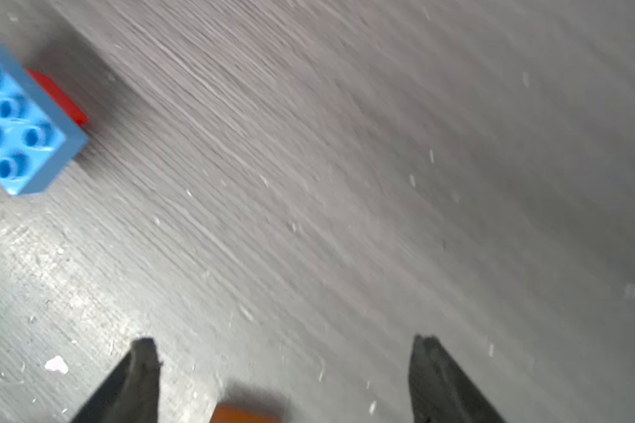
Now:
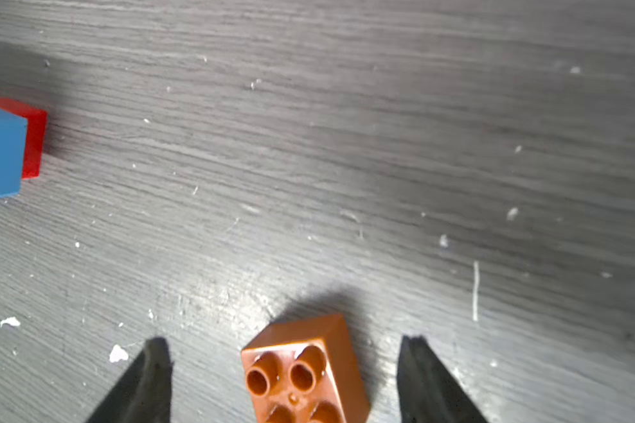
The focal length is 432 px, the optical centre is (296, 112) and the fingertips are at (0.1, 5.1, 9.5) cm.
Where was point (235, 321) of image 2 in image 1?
[191, 389]
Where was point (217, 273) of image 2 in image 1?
[193, 345]
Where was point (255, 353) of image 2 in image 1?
out of view
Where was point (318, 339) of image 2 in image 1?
out of view
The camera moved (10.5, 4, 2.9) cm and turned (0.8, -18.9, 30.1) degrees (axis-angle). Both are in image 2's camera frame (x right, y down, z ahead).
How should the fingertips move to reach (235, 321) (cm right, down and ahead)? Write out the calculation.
Same point in image 1: (191, 389)
Lens distortion: small
With the camera's turn undone = (191, 389) rotated by (-0.8, 18.9, -30.1) degrees = (489, 384)
Shift in x = 489 − 235 = 254 px
Pixels from centre = 489 − 296 = 193 px
Depth = (focal length × move right − pixels from centre × move ahead) / shift = (432 × 10.5 − 193 × 2.9) / 254 = (4536 − 559.7) / 254 = 3976.3 / 254 = 15.7 cm
Right of the camera ≈ -2.2 cm
Down from the camera ≈ 7.1 cm
Offset = (right, down, depth) − fingertips = (-2.2, 7.1, 15.7) − (0.1, 5.1, 9.5) = (-2.3, 2.0, 6.2) cm
Between the fingers? no
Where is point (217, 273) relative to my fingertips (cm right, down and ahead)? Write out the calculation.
Same point in image 1: (193, 345)
Lens distortion: small
With the camera's turn undone = (193, 345) rotated by (-0.8, 18.9, -30.1) degrees = (467, 342)
Shift in x = 467 − 217 = 250 px
Pixels from centre = 467 − 296 = 171 px
Depth = (focal length × move right − pixels from centre × move ahead) / shift = (432 × 10.5 − 171 × 2.9) / 250 = (4536 − 495.9) / 250 = 4040.1 / 250 = 16.2 cm
Right of the camera ≈ -2.9 cm
Down from the camera ≈ 5.6 cm
Offset = (right, down, depth) − fingertips = (-2.9, 5.6, 16.2) − (0.1, 5.1, 9.5) = (-3.0, 0.5, 6.7) cm
Between the fingers? no
